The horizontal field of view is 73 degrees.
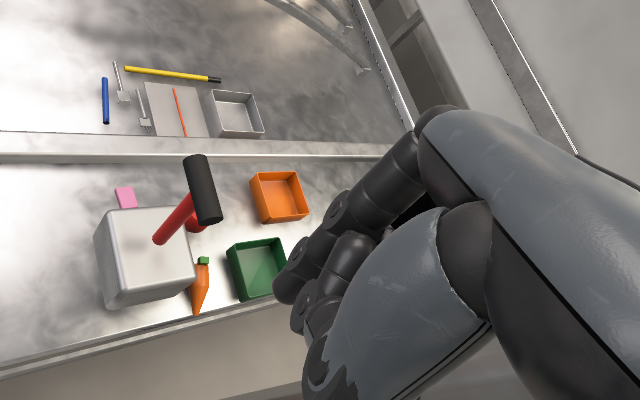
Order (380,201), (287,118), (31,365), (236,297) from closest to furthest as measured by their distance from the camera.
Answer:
(380,201)
(236,297)
(31,365)
(287,118)

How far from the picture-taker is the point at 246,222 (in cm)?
108.8

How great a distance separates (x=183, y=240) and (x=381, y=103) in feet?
3.635

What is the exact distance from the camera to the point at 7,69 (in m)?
0.901

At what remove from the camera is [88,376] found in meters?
1.348

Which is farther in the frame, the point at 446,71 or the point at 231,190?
the point at 446,71

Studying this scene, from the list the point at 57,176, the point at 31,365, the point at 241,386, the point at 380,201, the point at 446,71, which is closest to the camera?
the point at 380,201

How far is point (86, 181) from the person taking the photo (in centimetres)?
89.8

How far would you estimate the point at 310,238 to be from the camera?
6.43 inches

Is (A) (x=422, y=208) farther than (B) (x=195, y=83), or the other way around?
(B) (x=195, y=83)

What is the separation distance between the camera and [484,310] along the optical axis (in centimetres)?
8.3

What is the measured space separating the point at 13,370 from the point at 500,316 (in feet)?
4.342

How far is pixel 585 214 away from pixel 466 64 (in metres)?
2.253

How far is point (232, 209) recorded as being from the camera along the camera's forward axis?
3.544ft

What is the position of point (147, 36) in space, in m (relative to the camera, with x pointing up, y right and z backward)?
(0.438, -0.462, -1.156)

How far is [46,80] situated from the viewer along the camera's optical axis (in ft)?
3.085

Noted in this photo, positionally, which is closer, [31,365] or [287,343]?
[31,365]

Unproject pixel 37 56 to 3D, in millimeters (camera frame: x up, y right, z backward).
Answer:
(316, -623, -952)

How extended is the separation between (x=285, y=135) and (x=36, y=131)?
644mm

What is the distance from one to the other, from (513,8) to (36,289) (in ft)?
6.752

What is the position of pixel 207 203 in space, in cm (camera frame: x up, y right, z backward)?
(-0.5, -15.8, -60.5)

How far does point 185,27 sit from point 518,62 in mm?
1427

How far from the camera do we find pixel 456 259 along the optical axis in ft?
0.271
